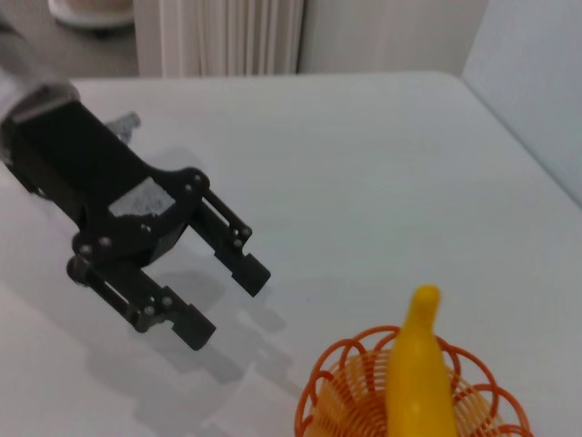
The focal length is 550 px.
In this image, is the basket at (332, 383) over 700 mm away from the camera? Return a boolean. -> false
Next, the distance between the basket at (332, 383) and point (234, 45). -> 1173 mm
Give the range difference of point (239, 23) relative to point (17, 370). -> 987 mm
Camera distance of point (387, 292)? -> 390 mm
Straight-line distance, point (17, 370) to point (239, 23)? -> 1129 mm
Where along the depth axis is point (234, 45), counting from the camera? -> 1339 mm
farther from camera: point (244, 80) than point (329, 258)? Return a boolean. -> true
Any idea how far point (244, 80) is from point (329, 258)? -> 256 mm
